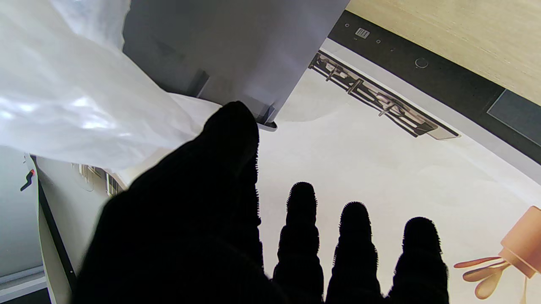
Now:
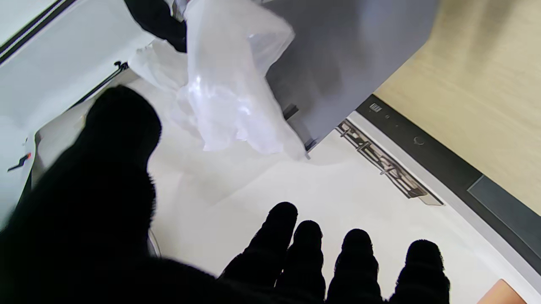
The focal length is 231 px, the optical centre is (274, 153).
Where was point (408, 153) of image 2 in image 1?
[410, 81]
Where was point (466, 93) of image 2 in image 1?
out of view
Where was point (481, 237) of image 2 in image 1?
[506, 165]
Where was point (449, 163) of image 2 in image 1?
[461, 83]
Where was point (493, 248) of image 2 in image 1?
[522, 175]
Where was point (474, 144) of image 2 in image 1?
[492, 54]
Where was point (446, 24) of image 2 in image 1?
out of view
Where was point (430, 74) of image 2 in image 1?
out of view
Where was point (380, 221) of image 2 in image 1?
[386, 169]
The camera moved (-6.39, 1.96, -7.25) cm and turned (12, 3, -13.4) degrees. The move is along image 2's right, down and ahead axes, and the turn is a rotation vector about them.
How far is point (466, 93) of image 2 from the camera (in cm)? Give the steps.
Match in image 1: out of view, so can't triangulate
Depth by eye: about 34.3 cm
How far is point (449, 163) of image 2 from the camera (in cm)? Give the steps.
Match in image 1: (461, 83)
Lens distortion: small
With the camera's turn undone = (461, 83) rotated by (-12, -3, 13.4) degrees = (443, 175)
Parallax in y = 175 - 163 = 12 px
Pixels from centre = 175 - 153 = 22 px
Depth = (focal length * move down - pixels from centre * move ahead) / parallax = (231 * 1.96 - 22 * (-7.25)) / 12 = (452.76 - (-159.5)) / 12 = 612.26 / 12 = 51.0 cm
